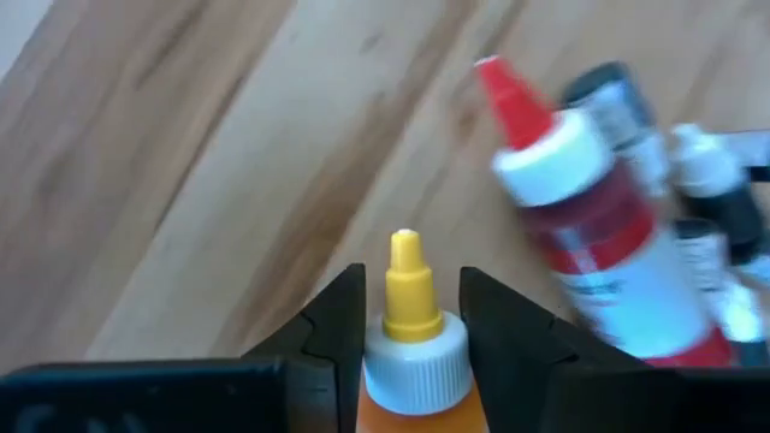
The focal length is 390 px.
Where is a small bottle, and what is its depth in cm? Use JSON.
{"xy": [603, 239], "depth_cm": 10.0}
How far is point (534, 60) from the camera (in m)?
0.122
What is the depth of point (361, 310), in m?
0.082
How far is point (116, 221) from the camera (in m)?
0.095
